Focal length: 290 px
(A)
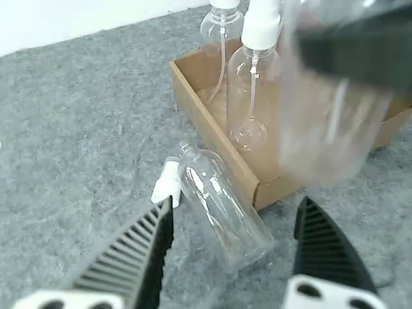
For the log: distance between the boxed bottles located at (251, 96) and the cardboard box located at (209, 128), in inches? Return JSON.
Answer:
{"result_in": 1.7}
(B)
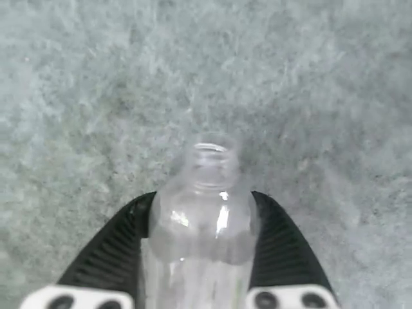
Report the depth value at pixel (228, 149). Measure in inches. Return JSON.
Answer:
{"result_in": 4.8}
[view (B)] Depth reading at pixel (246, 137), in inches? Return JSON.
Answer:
{"result_in": 4.8}
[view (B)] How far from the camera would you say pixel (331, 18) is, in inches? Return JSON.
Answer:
{"result_in": 4.1}
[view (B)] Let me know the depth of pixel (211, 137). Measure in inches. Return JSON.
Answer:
{"result_in": 4.8}
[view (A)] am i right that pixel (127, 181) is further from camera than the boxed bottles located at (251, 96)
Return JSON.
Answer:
{"result": true}
